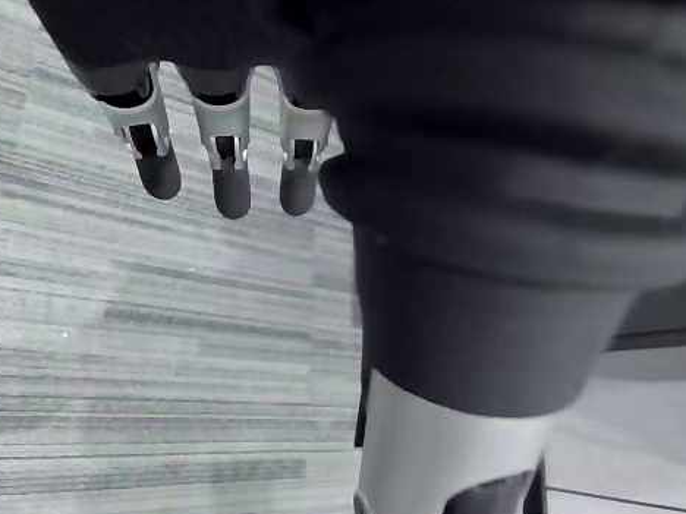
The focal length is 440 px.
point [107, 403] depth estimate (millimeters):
556
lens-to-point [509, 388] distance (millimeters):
64
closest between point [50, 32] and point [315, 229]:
point [50, 32]
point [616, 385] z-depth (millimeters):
982
